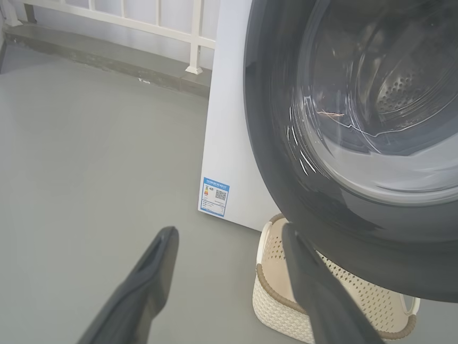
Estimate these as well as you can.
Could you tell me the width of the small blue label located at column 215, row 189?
2.4 in.
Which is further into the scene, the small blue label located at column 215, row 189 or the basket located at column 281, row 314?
The small blue label.
